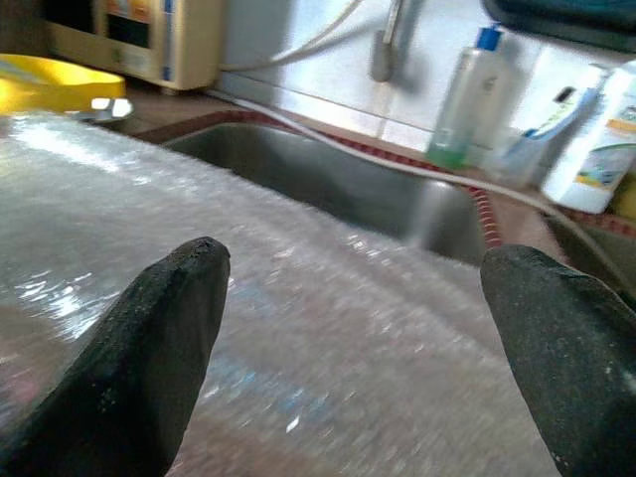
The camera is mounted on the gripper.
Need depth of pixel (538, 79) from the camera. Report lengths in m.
0.587 meters.
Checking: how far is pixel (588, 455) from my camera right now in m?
0.065 meters.
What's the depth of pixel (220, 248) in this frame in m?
0.098 meters.
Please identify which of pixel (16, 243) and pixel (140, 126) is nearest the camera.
Pixel (16, 243).
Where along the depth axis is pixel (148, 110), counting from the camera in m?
0.530 meters.
